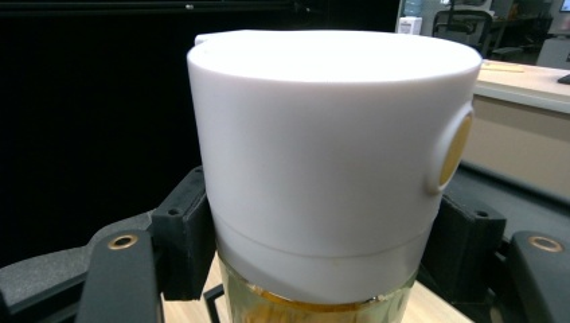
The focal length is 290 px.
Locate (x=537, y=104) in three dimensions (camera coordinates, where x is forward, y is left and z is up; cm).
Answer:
(123.3, -107.4, 24.3)

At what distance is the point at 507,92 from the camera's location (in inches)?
51.09

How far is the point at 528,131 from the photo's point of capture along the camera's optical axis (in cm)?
128.9

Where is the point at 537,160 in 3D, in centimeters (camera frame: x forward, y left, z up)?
(131.2, -114.3, 0.3)

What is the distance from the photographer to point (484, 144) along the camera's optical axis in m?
1.418

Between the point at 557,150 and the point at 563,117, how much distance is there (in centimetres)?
14.3

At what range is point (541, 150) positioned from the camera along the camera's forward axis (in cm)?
128.7

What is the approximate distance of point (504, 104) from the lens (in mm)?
1309

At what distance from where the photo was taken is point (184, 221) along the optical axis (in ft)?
0.233

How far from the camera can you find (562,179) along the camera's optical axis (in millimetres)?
1273

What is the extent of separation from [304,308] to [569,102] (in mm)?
1603

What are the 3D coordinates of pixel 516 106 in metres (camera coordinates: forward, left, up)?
(1.283, -1.028, 0.241)

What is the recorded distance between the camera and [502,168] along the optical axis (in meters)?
1.412

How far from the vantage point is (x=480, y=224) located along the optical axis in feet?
0.234
